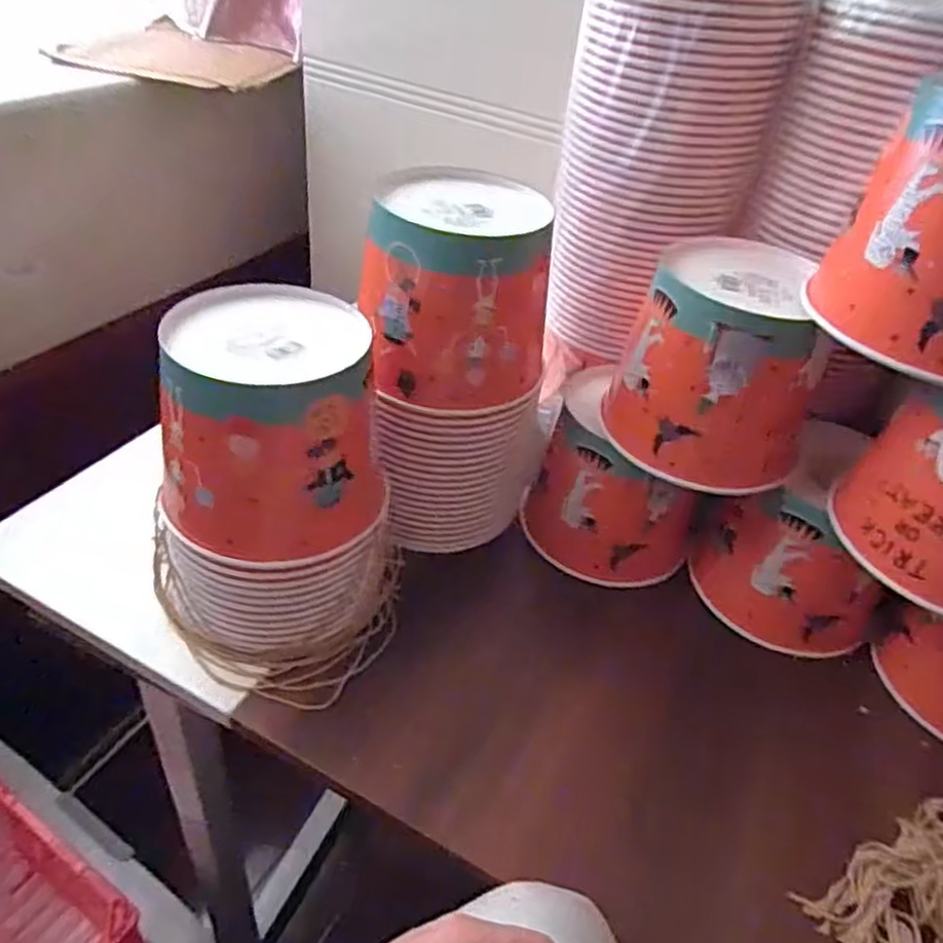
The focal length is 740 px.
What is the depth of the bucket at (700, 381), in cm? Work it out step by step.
Edge pixels: (762, 242), (681, 487)
Real size ≈ 19.0 cm
Apparent size = sqrt((762 - 681)^2 + (487 - 242)^2) = 258 px
Depth = focal length * real size / apparent size = 740 * 19.0 / 258 = 54.5 cm
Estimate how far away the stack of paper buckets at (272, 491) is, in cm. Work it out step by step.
Edge pixels: (274, 283), (272, 654)
Real size ≈ 26.3 cm
Apparent size = sqrt((274 - 272)^2 + (654 - 283)^2) = 371 px
Depth = focal length * real size / apparent size = 740 * 26.3 / 371 = 52.5 cm
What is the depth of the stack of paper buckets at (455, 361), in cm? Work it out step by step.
Edge pixels: (460, 169), (440, 554)
Real size ≈ 30.5 cm
Apparent size = sqrt((460 - 440)^2 + (554 - 169)^2) = 386 px
Depth = focal length * real size / apparent size = 740 * 30.5 / 386 = 58.5 cm
